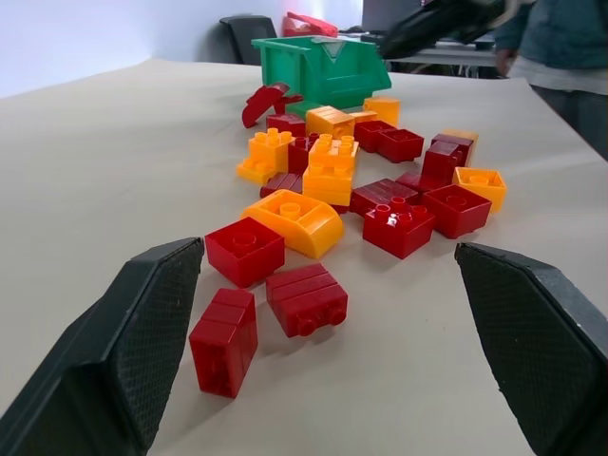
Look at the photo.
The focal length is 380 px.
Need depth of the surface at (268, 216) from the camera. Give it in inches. ~8.9 in
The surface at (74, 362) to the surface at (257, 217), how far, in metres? ~0.180 m
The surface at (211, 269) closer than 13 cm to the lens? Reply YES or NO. NO
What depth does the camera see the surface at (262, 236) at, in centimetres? ~20.7 cm
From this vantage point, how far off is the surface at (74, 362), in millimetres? ~55 mm
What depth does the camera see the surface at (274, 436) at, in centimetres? ~13.2 cm
